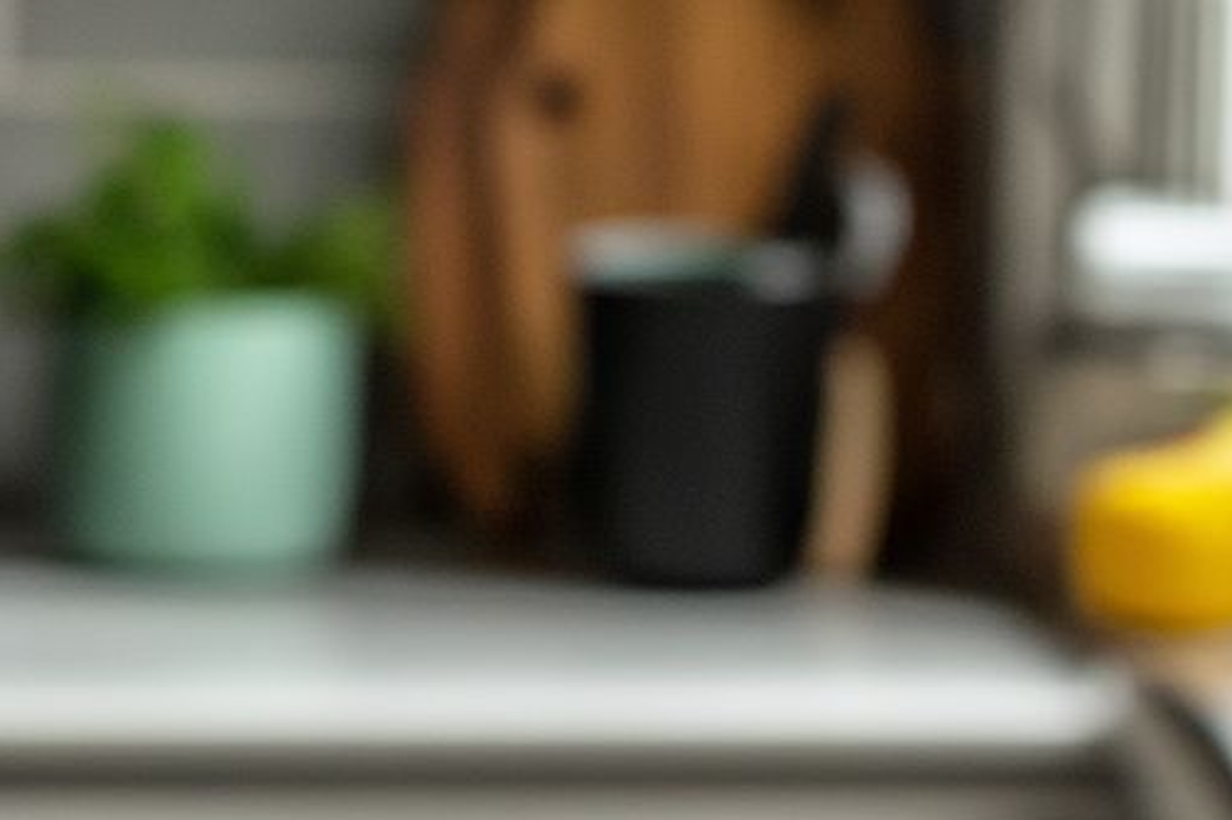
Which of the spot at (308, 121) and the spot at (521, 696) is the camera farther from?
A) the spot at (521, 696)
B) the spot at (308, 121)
B)
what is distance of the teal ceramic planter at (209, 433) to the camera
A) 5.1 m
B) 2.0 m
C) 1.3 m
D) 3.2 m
B)
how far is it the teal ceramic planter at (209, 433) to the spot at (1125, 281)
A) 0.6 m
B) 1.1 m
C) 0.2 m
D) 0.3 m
D)
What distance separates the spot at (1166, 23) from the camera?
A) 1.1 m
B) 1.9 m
B)
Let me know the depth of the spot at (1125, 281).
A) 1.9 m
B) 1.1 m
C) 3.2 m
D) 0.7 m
A)
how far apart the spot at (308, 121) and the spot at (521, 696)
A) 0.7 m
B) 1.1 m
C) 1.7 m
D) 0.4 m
D)
